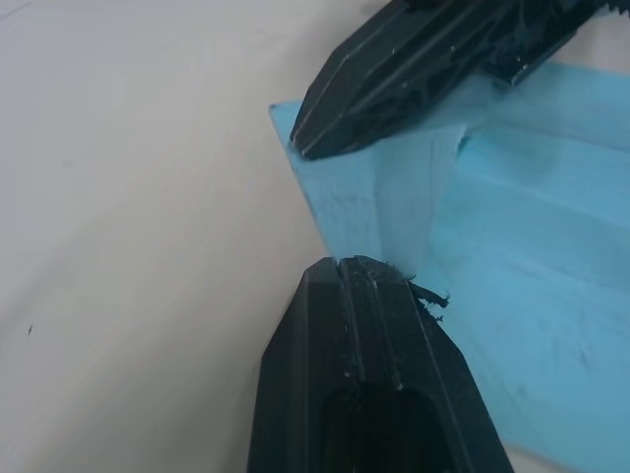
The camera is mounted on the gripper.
(1) Find the difference in distance from the camera, the point at column 342, row 233 versus the point at column 384, row 329. Measure in millimetres. Reply in plain English.
Solution: Close to 39 mm.
(2) From this vantage point, how far off is the point at column 344, row 223? Measure in millimetres. Reply in plain English.
Solution: About 104 mm.
(3) What's the distance from my viewpoint to the point at column 329, row 184? Measure in millimetres. Reply in plain English.
Solution: Around 109 mm.
